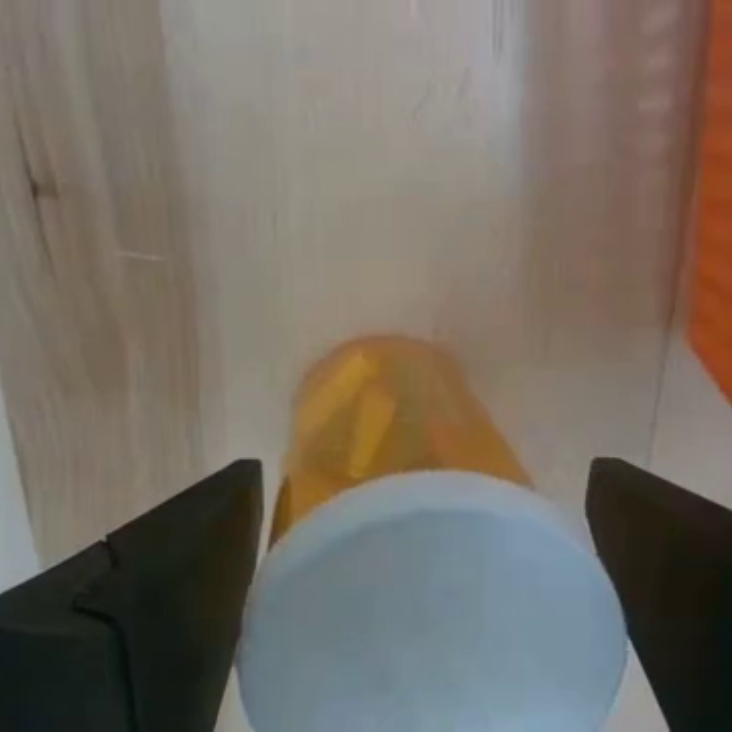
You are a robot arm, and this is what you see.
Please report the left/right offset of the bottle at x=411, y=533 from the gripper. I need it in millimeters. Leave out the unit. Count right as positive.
-6
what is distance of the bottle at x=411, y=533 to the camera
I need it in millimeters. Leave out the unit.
67
